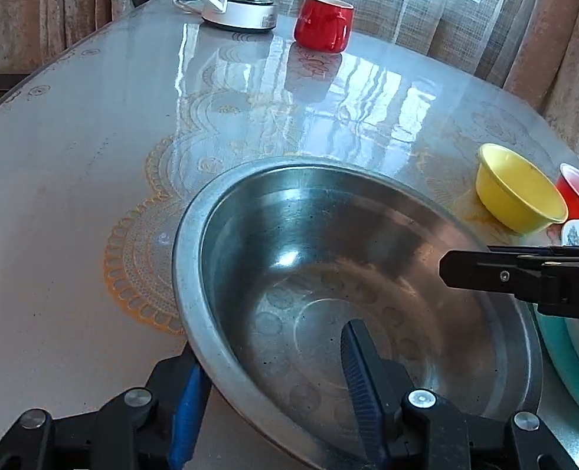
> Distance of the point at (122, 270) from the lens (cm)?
Looks like 18.3 centimetres.
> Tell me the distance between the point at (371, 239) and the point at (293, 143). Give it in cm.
I get 14.6 centimetres.
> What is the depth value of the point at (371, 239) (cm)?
I'd estimate 20.0 centimetres.
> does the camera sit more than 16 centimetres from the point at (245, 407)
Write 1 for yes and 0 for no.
0
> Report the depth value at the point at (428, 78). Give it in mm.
Around 603 millimetres.
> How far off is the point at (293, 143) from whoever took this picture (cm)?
Somewhere near 31.2 centimetres.
